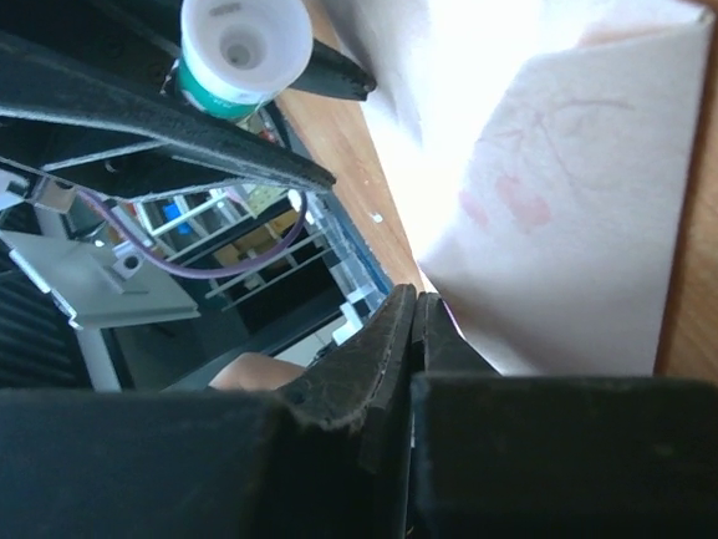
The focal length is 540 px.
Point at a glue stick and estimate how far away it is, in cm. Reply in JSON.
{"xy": [245, 19], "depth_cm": 8.3}
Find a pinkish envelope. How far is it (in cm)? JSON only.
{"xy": [535, 59], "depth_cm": 6.5}
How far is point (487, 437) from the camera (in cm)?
3.2
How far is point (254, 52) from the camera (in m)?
0.085
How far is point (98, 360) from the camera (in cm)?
325.7
